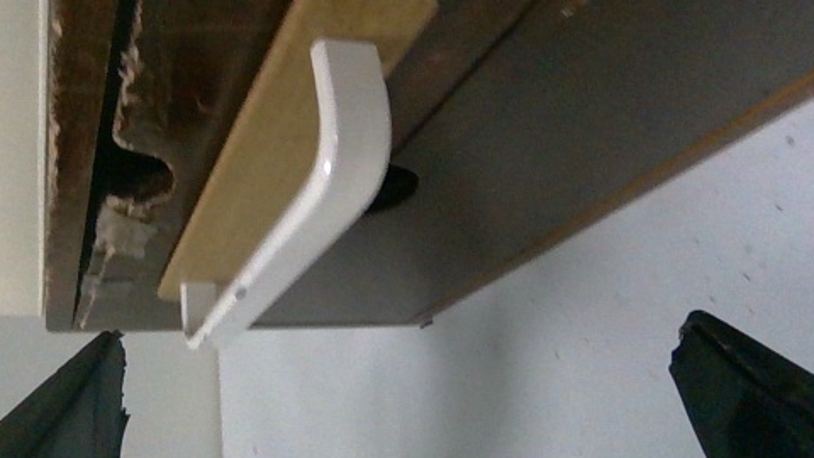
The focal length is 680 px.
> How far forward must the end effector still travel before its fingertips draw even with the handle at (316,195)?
Approximately 43 millimetres.
